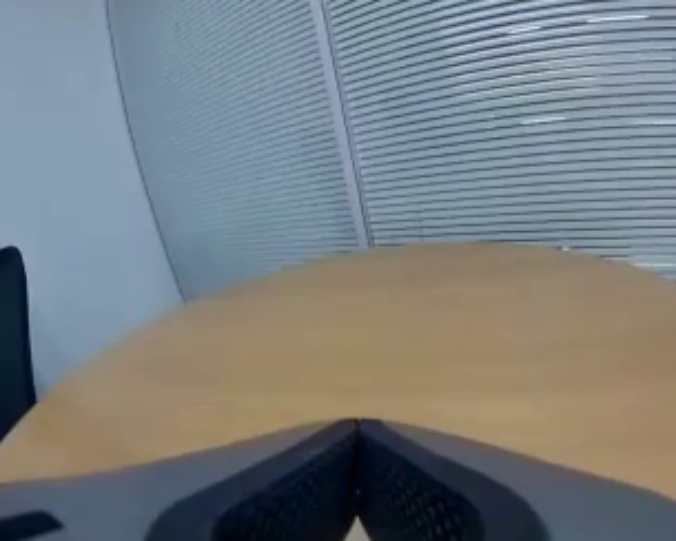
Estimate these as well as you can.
Looking at point (630, 307) and point (94, 227), what sits nearer the lens is point (630, 307).
Measured from the camera, point (657, 209) is 22 in away.
Along the camera's viewing axis, point (586, 307) is 15 in out.
From the lens, point (357, 12) is about 28 in away.
Of point (85, 284) and point (670, 335), the more distant from the viewpoint is point (85, 284).
